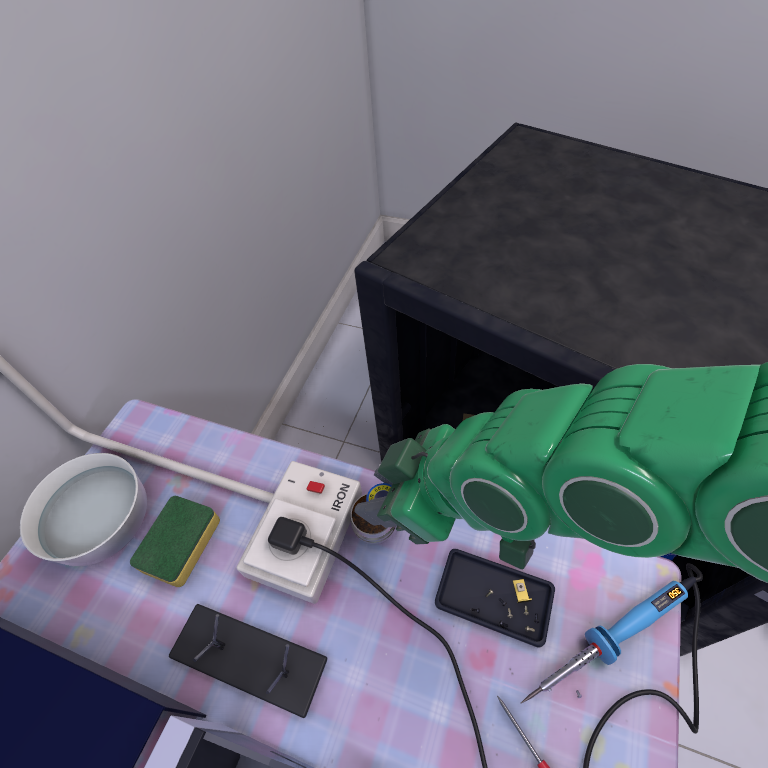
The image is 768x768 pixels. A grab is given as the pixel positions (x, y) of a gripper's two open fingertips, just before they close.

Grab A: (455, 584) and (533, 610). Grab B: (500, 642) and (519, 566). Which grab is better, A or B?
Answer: B

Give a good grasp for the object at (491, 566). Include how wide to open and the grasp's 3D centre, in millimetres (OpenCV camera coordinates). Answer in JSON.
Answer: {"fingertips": [[484, 637], [502, 559]], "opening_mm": 90, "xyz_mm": [127, 245, 577]}

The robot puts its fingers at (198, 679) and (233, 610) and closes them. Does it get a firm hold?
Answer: Yes

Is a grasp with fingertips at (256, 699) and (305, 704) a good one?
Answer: No

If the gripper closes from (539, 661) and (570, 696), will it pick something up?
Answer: Yes

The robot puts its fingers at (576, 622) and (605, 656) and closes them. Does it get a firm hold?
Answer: No

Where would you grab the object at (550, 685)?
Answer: [[548, 659], [574, 690]]

